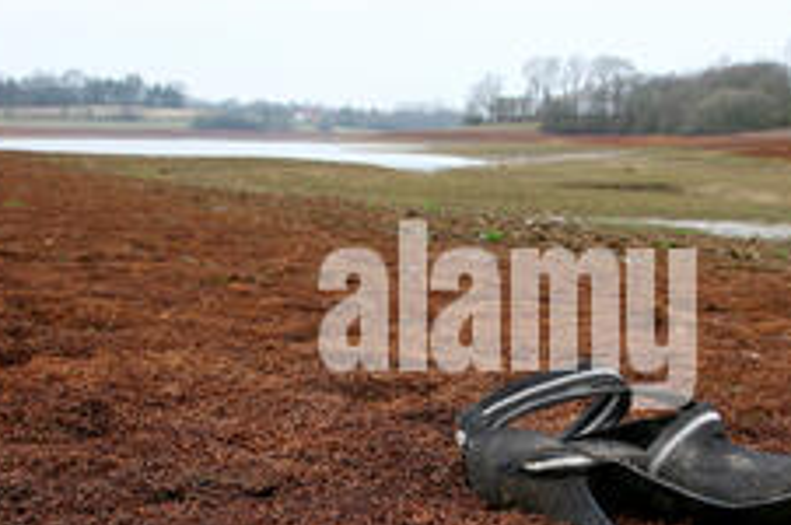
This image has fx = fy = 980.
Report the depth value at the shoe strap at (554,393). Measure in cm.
48.8cm
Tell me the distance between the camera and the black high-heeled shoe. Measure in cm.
46.3cm
